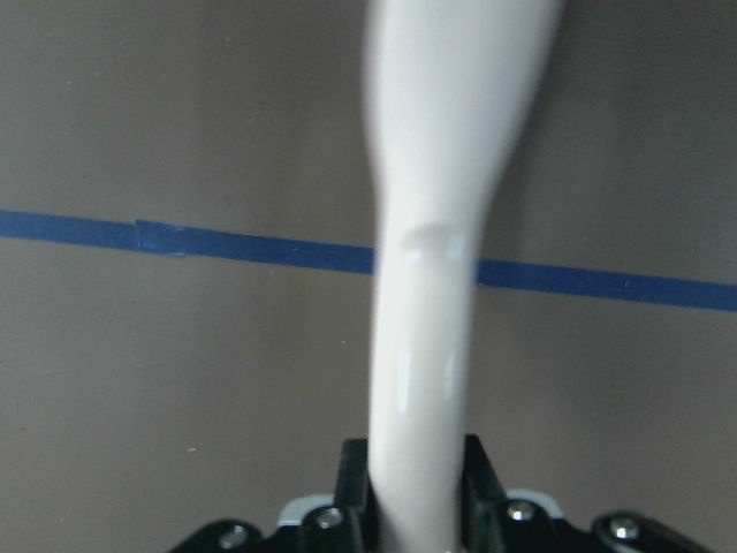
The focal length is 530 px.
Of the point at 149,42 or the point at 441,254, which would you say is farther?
the point at 149,42

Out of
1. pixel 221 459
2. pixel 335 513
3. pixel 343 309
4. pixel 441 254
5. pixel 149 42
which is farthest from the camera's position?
pixel 221 459

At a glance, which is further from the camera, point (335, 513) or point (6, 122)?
point (6, 122)

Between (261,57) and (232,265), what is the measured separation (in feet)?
0.23

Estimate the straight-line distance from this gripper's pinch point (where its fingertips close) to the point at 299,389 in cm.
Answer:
6.3

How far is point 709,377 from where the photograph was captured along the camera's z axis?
0.653 feet

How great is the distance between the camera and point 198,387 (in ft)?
0.68

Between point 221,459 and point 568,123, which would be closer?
point 568,123

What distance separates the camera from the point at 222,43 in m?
0.17

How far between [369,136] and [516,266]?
0.07 meters

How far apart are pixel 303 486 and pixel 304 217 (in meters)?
0.11

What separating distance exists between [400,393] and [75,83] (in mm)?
142

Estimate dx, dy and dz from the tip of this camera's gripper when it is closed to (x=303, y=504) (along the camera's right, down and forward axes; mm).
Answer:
(-38, 27, 41)

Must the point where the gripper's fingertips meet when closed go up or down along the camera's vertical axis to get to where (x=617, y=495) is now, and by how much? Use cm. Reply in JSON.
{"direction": "down", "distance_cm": 3.2}

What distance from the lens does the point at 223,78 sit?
0.17 meters

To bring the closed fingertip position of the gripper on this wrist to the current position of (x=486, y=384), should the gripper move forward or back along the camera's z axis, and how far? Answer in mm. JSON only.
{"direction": "forward", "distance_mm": 43}

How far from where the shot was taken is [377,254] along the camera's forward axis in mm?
187

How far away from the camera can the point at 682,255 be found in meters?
0.18

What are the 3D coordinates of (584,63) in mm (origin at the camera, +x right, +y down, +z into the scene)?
(65, -65, 165)

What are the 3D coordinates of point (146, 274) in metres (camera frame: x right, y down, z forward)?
(-0.082, 0.001, 0.192)

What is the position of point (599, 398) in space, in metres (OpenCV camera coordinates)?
(0.085, 0.048, 0.203)

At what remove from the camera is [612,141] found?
0.17 m

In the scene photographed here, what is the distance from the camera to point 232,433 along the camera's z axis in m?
0.21

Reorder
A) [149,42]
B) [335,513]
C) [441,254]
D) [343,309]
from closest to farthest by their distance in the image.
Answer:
[335,513] < [441,254] < [149,42] < [343,309]

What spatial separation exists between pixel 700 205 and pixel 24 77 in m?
0.23

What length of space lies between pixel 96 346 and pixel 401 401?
5.18 inches

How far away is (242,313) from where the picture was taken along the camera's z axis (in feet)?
0.64
